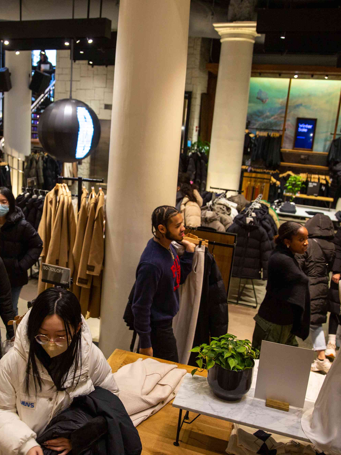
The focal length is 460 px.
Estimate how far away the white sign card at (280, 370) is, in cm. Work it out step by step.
Edges: (289, 345), (278, 400)
Physical span ~ 26.1 cm
Span in pixels = sqrt((289 - 278)**2 + (400 - 345)**2) = 56 px
Distance from the camera = focal length * physical span / span in pixels = 460 * 26.1 / 56 = 214.4 cm
